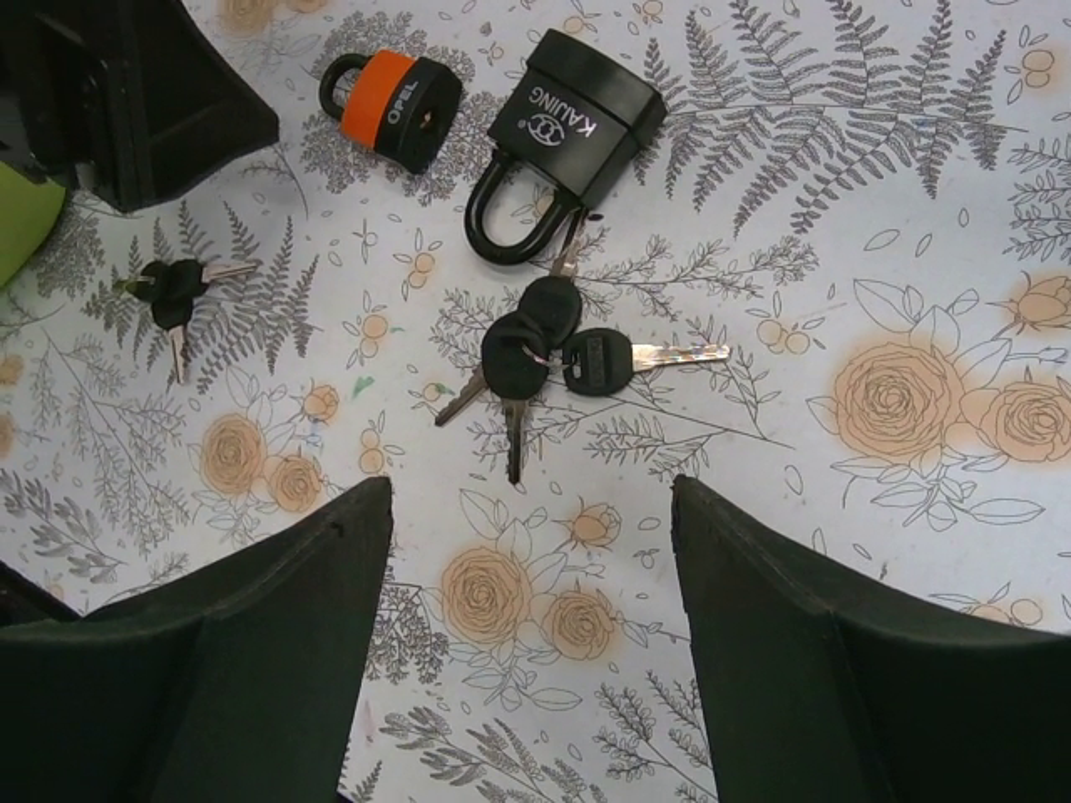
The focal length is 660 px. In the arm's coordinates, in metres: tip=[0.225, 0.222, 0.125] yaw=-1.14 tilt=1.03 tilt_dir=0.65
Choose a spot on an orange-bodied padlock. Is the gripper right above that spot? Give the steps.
Orange-bodied padlock: pixel (404, 101)
Where the gripper would land: (633, 492)
Error right in the picture ~ -0.088 m
Error up in the picture ~ 0.163 m
Picture right, in the arm's axes = (cos(yaw), sin(yaw)) = (cos(-1.14), sin(-1.14)) = (0.418, -0.909)
Picture up, in the arm's axes = (-sin(yaw), cos(yaw)) = (0.909, 0.418)
Move = error right * picture right + error up * picture up = -0.088 * (0.418, -0.909) + 0.163 * (0.909, 0.418) = (0.111, 0.148) m
Target = tip + move = (0.225, 0.222) + (0.111, 0.148) = (0.336, 0.370) m
Length of the move = sqrt(0.111**2 + 0.148**2) = 0.185 m
Lined up (within 0.02 m)? 0.185 >= 0.02, so no
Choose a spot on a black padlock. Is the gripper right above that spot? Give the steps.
Black padlock: pixel (578, 116)
Where the gripper would land: (633, 492)
Error right in the picture ~ -0.012 m
Error up in the picture ~ 0.141 m
Picture right, in the arm's axes = (cos(yaw), sin(yaw)) = (cos(-1.14), sin(-1.14)) = (0.418, -0.909)
Picture up, in the arm's axes = (-sin(yaw), cos(yaw)) = (0.909, 0.418)
Move = error right * picture right + error up * picture up = -0.012 * (0.418, -0.909) + 0.141 * (0.909, 0.418) = (0.123, 0.070) m
Target = tip + move = (0.225, 0.222) + (0.123, 0.070) = (0.348, 0.292) m
Length of the move = sqrt(0.123**2 + 0.070**2) = 0.142 m
Lined up (within 0.02 m)? 0.142 >= 0.02, so no
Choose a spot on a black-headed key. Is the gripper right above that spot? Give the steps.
Black-headed key: pixel (599, 358)
Where the gripper would land: (633, 492)
Error right in the picture ~ -0.011 m
Error up in the picture ~ 0.051 m
Picture right, in the arm's axes = (cos(yaw), sin(yaw)) = (cos(-1.14), sin(-1.14)) = (0.418, -0.909)
Picture up, in the arm's axes = (-sin(yaw), cos(yaw)) = (0.909, 0.418)
Move = error right * picture right + error up * picture up = -0.011 * (0.418, -0.909) + 0.051 * (0.909, 0.418) = (0.042, 0.031) m
Target = tip + move = (0.225, 0.222) + (0.042, 0.031) = (0.267, 0.253) m
Length of the move = sqrt(0.042**2 + 0.031**2) = 0.052 m
Lined up (within 0.02 m)? 0.052 >= 0.02, so no
